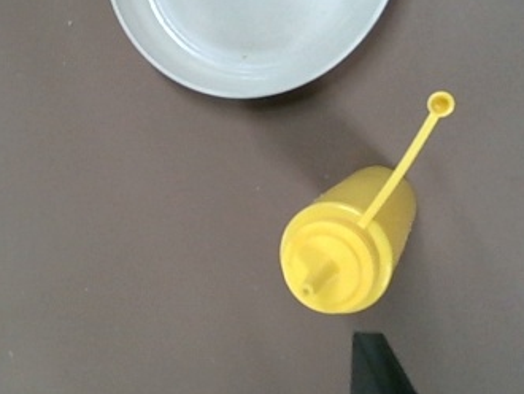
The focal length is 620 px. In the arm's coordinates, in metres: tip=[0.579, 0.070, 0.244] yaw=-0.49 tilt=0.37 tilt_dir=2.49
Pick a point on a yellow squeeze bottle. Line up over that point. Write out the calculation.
Yellow squeeze bottle: at (343, 245)
Going straight down, the gripper lands at: (279, 248)
Error right in the picture ≈ 0.028 m
Error up in the picture ≈ 0.005 m
Picture right, in the arm's axes = (cos(yaw), sin(yaw)) = (cos(-0.49), sin(-0.49)) = (0.882, -0.471)
Picture up, in the arm's axes = (-sin(yaw), cos(yaw)) = (0.471, 0.882)
Move = error right × picture right + error up × picture up = 0.028 × (0.882, -0.471) + 0.005 × (0.471, 0.882) = (0.027, -0.009) m
Goal = tip + move = (0.579, 0.070) + (0.027, -0.009) = (0.606, 0.061) m
Length of the move = √(0.027² + (-0.009)²) = 0.028 m
Lined up before moving (within 0.02 m)? 0.028 ≥ 0.02, so no
